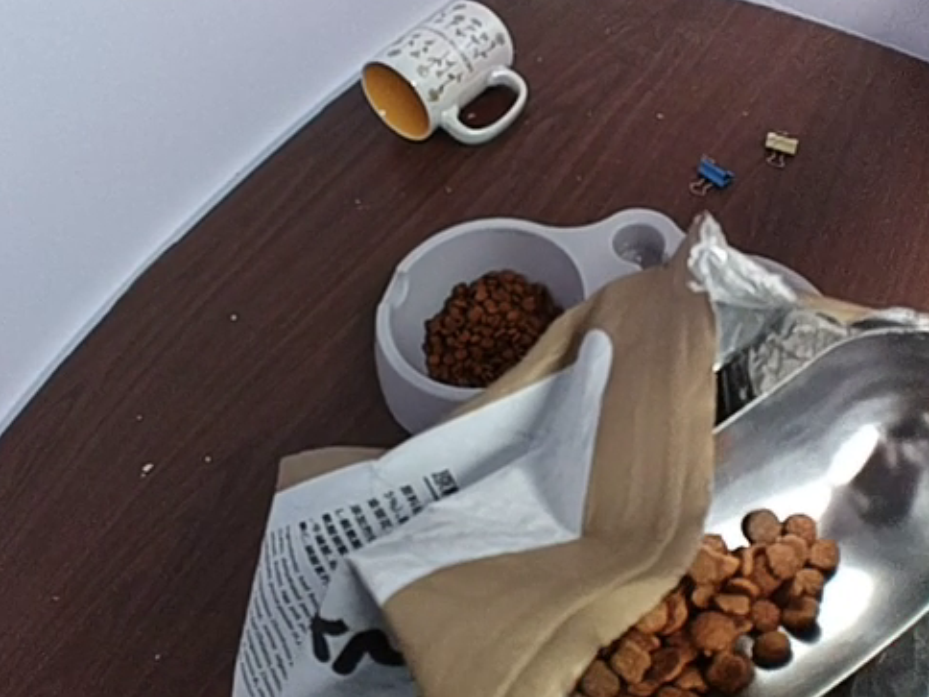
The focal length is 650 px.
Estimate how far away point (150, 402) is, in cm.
46.7
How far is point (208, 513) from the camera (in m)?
0.40
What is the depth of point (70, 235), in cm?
50.3
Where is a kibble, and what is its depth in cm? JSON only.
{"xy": [490, 319], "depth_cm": 41.7}
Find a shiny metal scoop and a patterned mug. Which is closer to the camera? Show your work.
Shiny metal scoop: at (901, 438), depth: about 12.5 cm
Patterned mug: at (455, 54), depth: about 51.9 cm
Comparison: 12.5 < 51.9
Answer: shiny metal scoop
